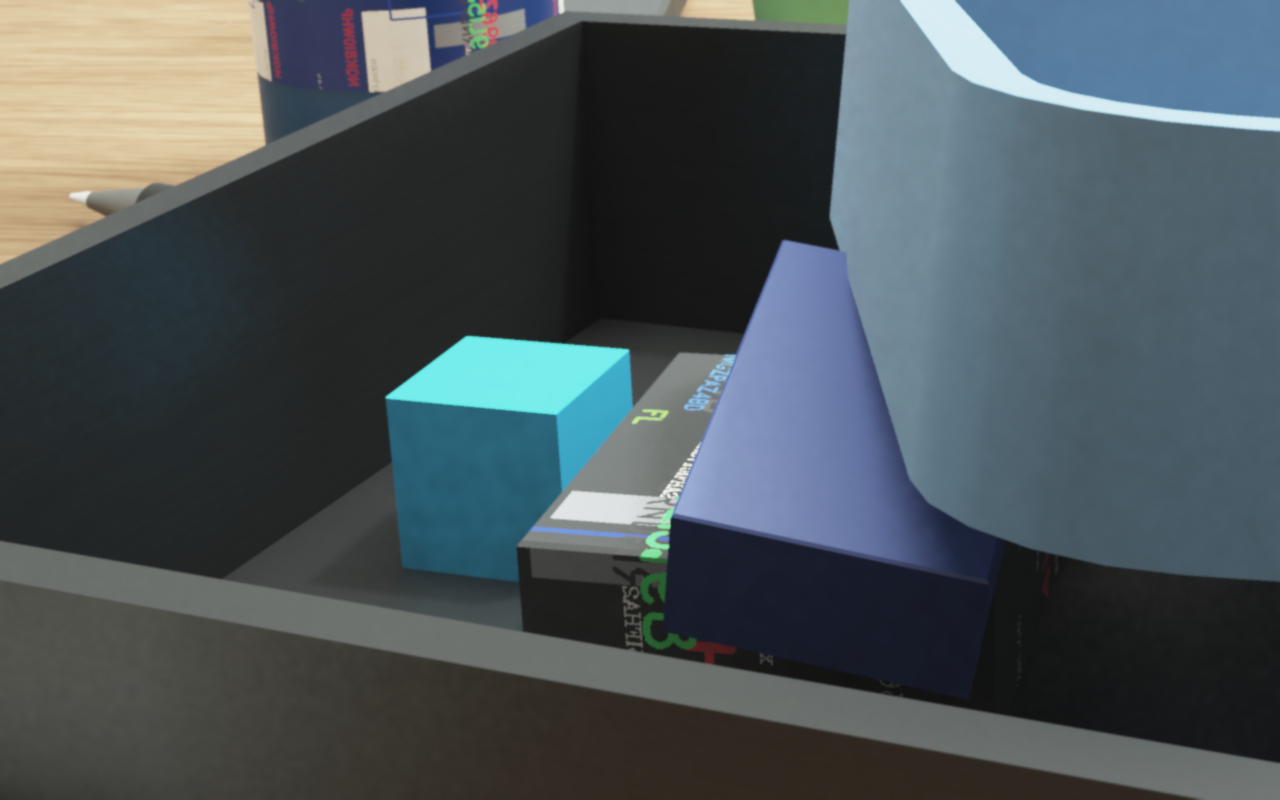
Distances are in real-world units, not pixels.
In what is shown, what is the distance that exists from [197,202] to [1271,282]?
233 millimetres

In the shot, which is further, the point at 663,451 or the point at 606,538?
the point at 663,451

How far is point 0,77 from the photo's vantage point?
2.895ft

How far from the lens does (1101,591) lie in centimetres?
43.0

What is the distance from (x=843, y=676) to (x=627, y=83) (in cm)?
21.5

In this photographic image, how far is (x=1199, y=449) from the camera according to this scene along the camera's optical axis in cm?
25.9

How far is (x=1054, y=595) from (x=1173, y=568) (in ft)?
0.55

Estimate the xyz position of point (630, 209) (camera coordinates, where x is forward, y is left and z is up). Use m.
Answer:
(0.570, 0.002, 0.044)

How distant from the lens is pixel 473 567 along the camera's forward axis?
0.45m

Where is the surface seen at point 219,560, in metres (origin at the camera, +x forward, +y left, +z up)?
(0.454, 0.078, -0.030)

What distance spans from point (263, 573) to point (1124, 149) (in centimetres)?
24.4

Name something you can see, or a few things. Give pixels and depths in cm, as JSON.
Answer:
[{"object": "block", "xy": [821, 507], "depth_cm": 34.4}]

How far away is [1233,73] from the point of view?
44.4cm

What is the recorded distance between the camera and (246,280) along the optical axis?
17.79 inches

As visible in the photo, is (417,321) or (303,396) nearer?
(303,396)

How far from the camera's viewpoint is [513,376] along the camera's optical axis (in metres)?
0.45

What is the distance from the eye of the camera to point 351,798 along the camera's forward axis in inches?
10.70

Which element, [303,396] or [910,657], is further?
[303,396]
